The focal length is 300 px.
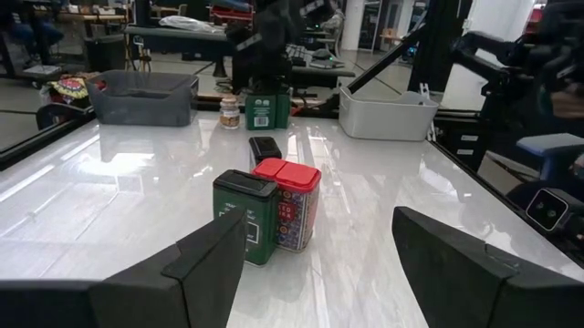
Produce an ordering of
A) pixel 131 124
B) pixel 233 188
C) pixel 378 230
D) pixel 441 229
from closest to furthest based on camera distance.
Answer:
pixel 441 229
pixel 233 188
pixel 378 230
pixel 131 124

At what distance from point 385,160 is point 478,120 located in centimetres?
42.6

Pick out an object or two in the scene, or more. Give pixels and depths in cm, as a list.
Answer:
- tan-lidded jar (230, 111): 61.3 cm
- green tin (265, 107): 60.9 cm

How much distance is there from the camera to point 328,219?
376mm

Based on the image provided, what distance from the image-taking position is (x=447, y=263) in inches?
2.89

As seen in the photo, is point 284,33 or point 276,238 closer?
point 276,238

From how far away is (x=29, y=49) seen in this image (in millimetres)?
3558

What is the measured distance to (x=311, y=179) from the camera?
0.287 metres

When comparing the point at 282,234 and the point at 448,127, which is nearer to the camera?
the point at 282,234

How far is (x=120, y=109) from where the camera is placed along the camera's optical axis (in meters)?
0.578

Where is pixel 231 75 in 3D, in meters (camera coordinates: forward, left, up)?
(1.071, 0.229, 0.333)

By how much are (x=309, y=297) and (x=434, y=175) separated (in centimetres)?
35.2

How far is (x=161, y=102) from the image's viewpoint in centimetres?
57.7

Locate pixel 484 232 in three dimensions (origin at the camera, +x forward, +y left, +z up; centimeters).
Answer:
(37.6, -24.4, -8.5)

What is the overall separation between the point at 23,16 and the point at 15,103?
120.1cm

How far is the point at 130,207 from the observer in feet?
1.191

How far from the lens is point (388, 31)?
3835 mm

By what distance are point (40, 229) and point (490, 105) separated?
95.6cm
